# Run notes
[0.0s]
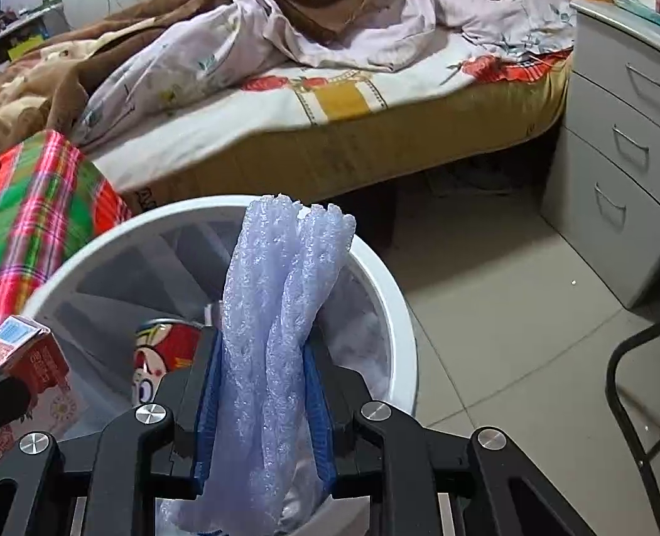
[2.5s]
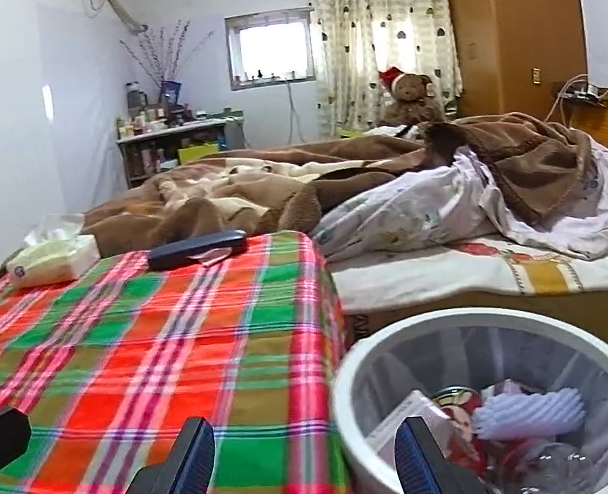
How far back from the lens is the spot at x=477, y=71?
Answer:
around 221.4 centimetres
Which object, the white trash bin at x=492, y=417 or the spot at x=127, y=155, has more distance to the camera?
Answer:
the spot at x=127, y=155
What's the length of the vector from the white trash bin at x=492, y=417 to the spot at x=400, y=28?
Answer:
around 282.5 centimetres
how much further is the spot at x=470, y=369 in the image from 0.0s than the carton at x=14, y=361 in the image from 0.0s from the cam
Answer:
around 58.3 centimetres
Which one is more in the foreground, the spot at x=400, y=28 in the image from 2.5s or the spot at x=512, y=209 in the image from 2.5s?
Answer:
the spot at x=512, y=209 in the image from 2.5s
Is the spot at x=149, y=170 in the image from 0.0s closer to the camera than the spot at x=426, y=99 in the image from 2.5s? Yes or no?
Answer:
yes
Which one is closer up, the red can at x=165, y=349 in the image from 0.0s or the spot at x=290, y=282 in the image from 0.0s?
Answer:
the spot at x=290, y=282 in the image from 0.0s
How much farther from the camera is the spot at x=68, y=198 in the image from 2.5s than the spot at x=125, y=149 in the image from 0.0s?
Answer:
136.5 centimetres
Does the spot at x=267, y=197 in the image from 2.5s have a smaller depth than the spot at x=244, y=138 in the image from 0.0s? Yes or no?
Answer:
no
